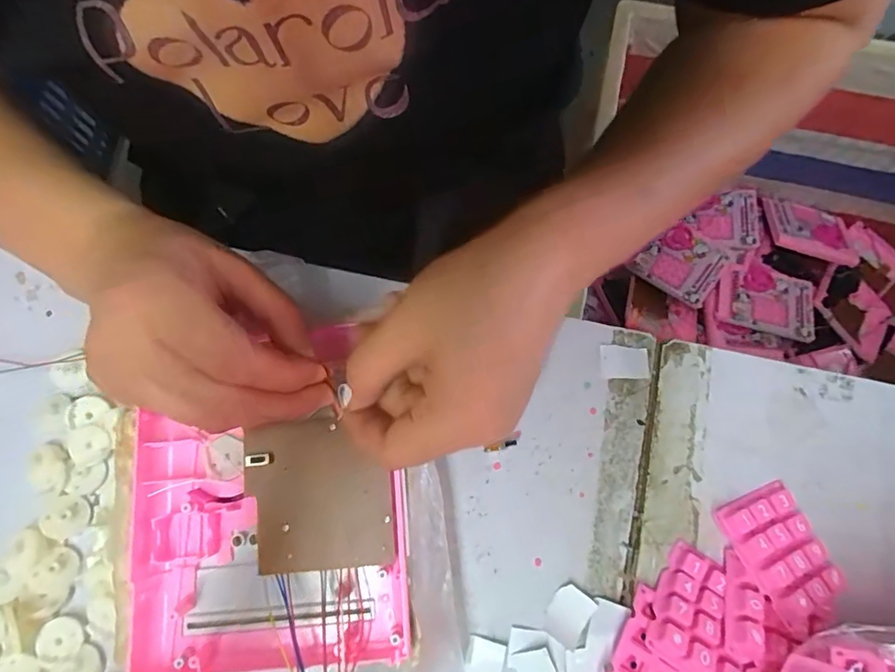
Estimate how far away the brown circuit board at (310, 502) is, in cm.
25.0
